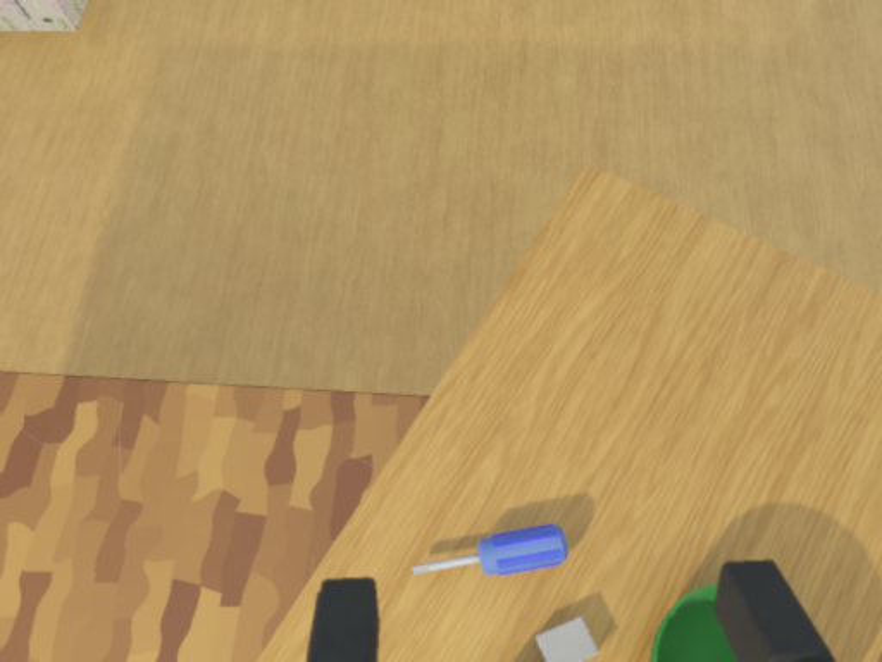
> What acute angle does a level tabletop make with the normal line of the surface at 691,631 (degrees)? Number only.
90
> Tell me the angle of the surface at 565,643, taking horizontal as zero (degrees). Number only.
0
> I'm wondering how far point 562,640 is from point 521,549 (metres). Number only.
0.057
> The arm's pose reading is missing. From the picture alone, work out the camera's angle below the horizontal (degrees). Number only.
66
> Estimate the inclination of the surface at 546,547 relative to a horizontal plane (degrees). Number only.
9
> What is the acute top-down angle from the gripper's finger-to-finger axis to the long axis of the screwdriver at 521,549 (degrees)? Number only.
7
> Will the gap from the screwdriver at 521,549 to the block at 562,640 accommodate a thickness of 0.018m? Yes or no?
Yes
